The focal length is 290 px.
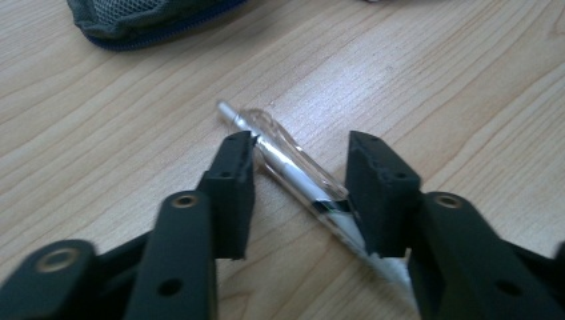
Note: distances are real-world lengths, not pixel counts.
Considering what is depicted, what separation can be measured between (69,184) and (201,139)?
5.2cm

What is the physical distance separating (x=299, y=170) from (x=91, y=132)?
0.086 metres

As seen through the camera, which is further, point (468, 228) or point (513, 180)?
point (513, 180)

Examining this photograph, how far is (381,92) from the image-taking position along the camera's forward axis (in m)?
0.125

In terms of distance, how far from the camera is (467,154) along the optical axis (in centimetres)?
11.6

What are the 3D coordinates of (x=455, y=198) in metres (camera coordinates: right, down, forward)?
(0.043, 0.009, 0.072)

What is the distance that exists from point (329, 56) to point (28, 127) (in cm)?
13.0

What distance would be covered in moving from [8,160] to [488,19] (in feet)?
0.725

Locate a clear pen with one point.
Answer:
(293, 171)

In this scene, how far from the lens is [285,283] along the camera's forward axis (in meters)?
0.099

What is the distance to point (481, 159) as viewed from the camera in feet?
0.379

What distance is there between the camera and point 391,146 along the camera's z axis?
0.117m

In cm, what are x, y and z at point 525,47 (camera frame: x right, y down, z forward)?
(11.4, -5.3, 13.5)

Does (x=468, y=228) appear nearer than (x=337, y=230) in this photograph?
Yes

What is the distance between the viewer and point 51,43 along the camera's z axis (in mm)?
131

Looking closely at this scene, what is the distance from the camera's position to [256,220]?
0.106m

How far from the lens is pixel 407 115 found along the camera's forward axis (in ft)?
0.399
